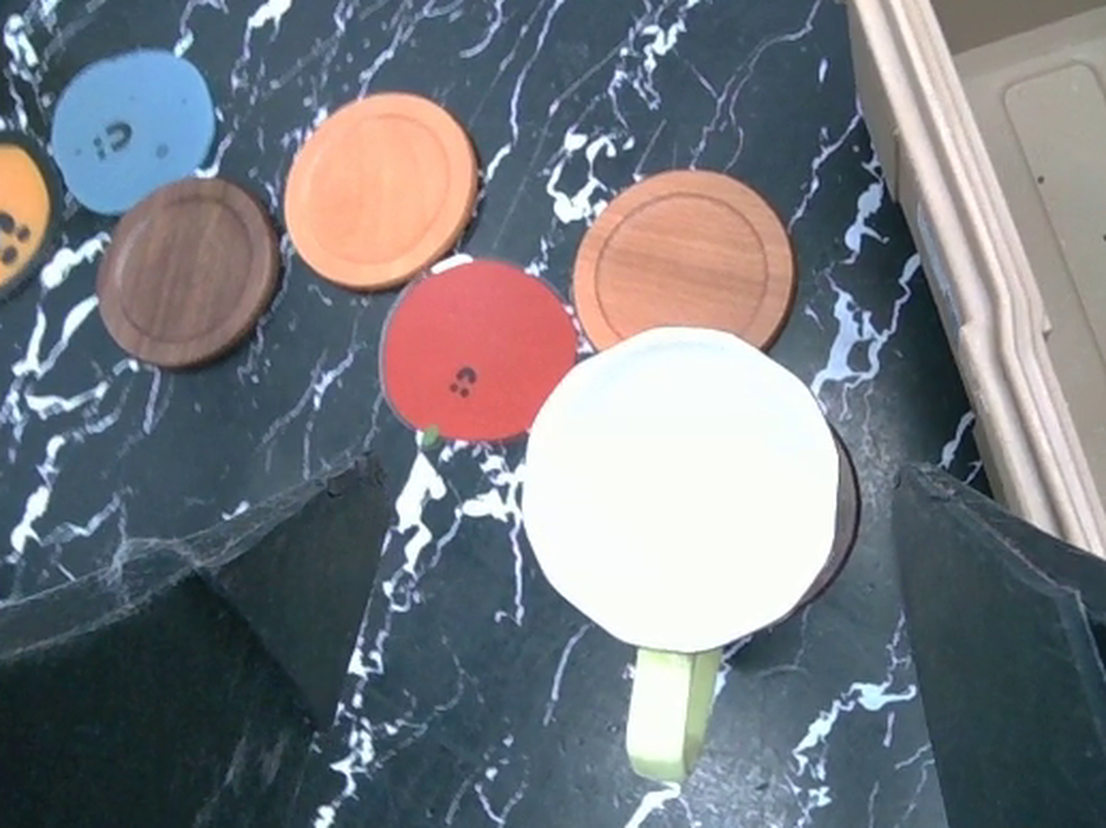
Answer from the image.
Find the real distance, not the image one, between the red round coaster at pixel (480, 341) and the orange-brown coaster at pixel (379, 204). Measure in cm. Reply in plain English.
Straight-line distance, the red round coaster at pixel (480, 341) to the orange-brown coaster at pixel (379, 204): 7.9 cm.
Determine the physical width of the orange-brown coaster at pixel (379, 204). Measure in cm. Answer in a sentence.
The width across the orange-brown coaster at pixel (379, 204) works out to 8.9 cm.
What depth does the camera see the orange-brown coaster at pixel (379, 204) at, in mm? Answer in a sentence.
The range from the camera to the orange-brown coaster at pixel (379, 204) is 402 mm.
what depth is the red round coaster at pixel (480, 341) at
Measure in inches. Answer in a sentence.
The z-distance from the camera to the red round coaster at pixel (480, 341) is 15.1 in.
